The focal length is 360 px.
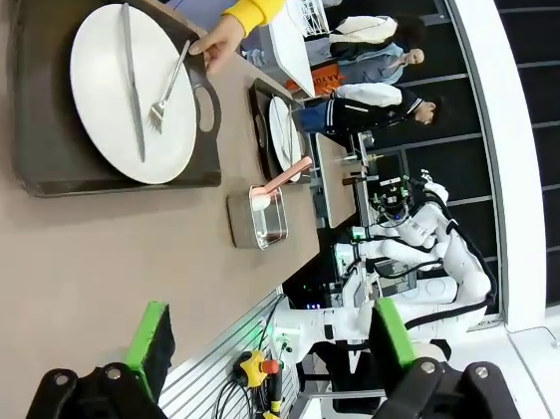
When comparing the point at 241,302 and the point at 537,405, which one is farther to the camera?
the point at 537,405

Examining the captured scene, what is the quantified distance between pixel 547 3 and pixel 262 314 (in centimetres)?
588.4

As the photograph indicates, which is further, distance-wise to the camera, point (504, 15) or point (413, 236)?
point (504, 15)

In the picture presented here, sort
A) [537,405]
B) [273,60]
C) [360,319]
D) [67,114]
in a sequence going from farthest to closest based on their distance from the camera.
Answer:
1. [537,405]
2. [273,60]
3. [360,319]
4. [67,114]

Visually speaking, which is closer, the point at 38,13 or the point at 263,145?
the point at 38,13

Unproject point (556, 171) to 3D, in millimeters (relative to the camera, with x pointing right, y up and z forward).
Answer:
(3777, 509, 3904)

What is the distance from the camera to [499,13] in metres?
3.972

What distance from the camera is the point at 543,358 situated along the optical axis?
316.5 cm

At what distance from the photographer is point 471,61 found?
4.251m

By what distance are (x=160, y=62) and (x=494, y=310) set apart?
18.000ft

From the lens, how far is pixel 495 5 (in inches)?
156.01

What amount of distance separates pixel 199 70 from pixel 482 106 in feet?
15.771

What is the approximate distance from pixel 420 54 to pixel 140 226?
356.8 centimetres

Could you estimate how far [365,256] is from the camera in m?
2.227

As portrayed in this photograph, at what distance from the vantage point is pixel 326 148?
2370 mm

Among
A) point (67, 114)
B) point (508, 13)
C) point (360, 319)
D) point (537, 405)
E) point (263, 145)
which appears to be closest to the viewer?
point (67, 114)

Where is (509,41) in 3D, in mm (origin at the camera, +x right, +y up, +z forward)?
(3234, 2337, 3959)

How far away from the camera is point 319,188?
7.069ft

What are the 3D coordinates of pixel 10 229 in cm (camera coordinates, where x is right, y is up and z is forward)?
(-24.5, -1.8, 26.6)

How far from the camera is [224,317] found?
0.606 meters

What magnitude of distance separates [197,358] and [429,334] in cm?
67.8

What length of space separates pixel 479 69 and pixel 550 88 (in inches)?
44.01

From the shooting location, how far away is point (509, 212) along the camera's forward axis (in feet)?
13.651
